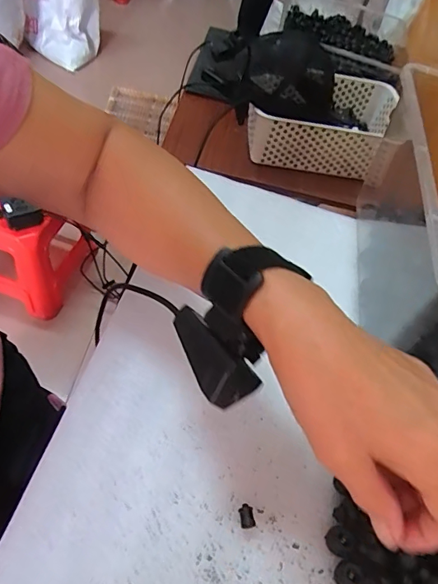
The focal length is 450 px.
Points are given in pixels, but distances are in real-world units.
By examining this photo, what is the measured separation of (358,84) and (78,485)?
37.86 inches

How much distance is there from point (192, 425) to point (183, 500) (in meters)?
0.053

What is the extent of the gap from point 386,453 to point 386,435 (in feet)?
0.033

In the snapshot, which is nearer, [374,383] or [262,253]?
[374,383]

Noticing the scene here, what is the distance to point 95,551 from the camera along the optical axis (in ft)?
0.891

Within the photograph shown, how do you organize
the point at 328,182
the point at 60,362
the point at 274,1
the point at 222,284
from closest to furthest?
the point at 222,284, the point at 328,182, the point at 60,362, the point at 274,1

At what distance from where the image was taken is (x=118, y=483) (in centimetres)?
29.8

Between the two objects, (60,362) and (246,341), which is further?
(60,362)

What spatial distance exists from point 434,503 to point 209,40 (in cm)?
122.5

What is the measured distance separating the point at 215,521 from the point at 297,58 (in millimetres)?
943

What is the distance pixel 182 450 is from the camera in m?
0.319

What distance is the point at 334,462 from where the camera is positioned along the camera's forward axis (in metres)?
0.225

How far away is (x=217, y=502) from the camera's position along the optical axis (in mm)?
302

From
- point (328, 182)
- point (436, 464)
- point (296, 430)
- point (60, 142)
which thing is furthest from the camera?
point (328, 182)

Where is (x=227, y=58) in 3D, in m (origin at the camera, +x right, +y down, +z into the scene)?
(0.021, -0.583, 1.135)

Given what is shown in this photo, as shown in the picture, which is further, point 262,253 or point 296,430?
point 296,430

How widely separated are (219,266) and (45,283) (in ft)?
3.368

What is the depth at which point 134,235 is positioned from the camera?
1.067 feet

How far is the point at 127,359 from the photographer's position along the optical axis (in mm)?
354

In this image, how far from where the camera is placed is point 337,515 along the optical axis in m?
0.307

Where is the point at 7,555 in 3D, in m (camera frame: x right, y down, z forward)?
(-0.126, 0.157, 0.262)

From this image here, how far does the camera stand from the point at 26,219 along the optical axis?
1.066 meters

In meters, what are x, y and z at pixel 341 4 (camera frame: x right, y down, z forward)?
(0.333, -0.779, 1.239)
